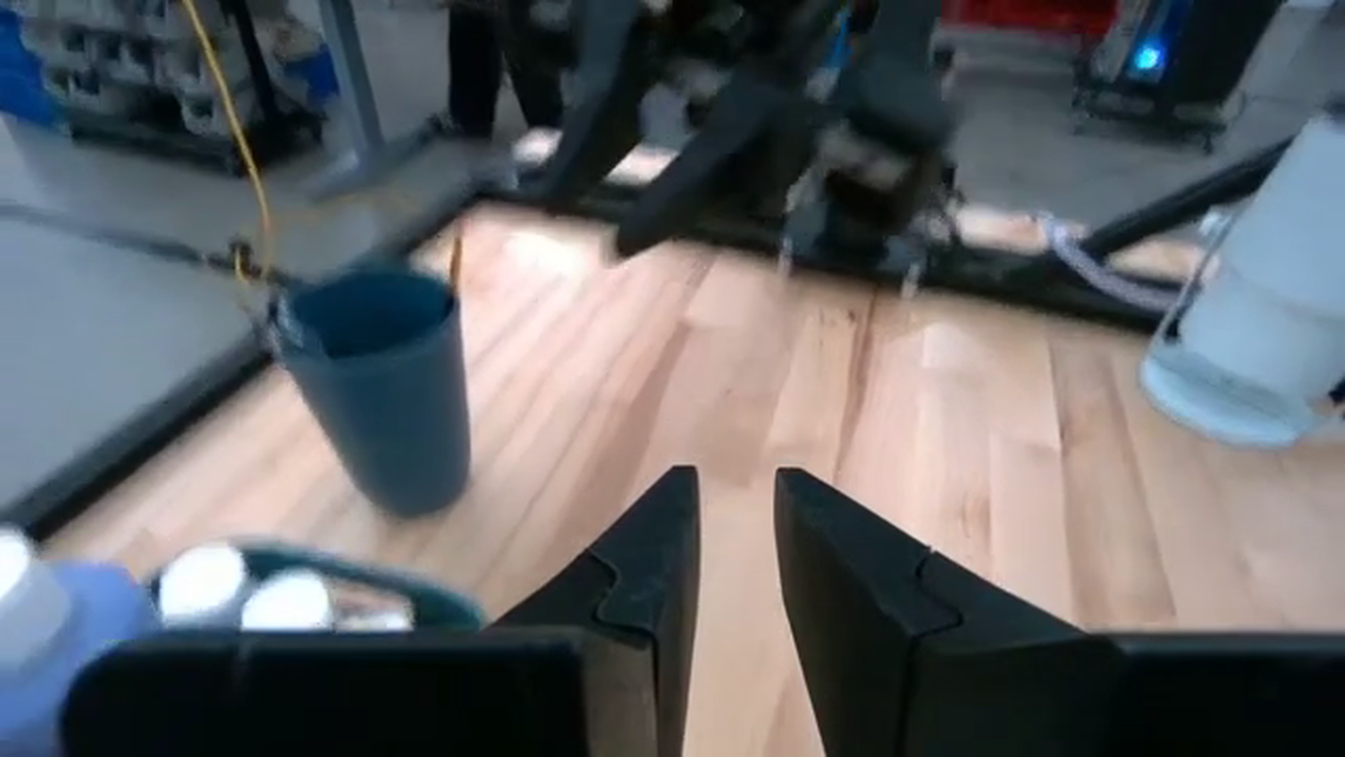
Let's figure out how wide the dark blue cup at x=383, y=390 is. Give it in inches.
2.9in or so.

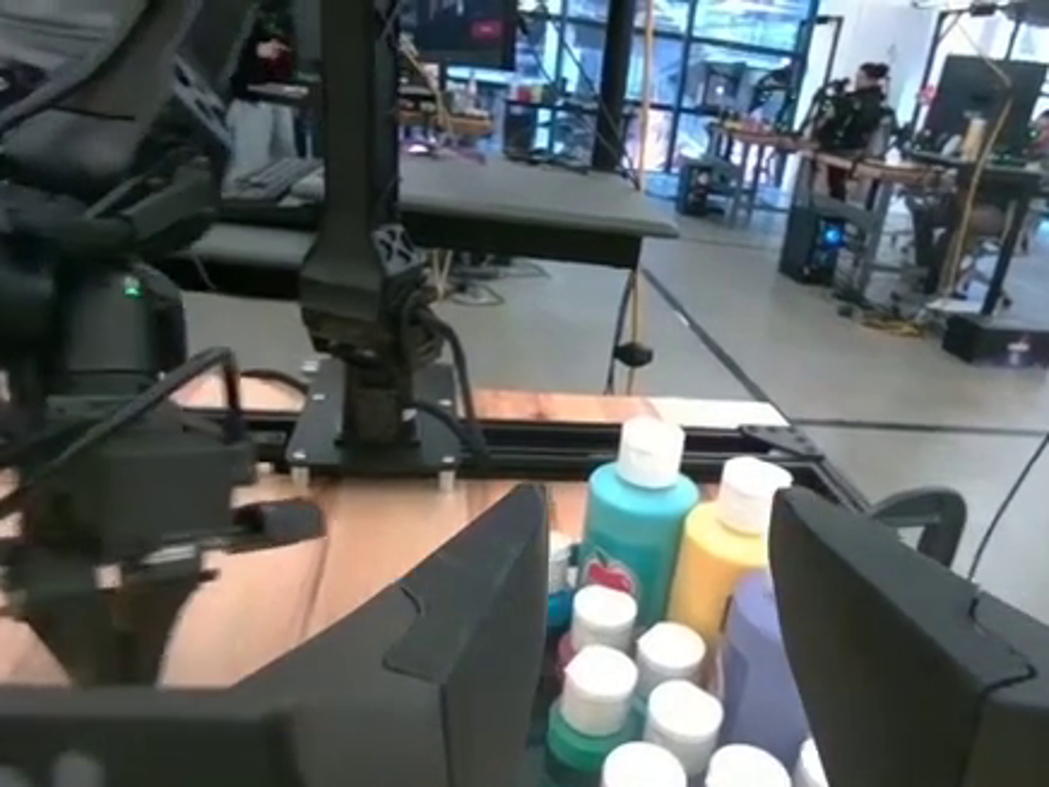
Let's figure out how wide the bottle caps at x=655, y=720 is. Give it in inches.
1.1in or so.

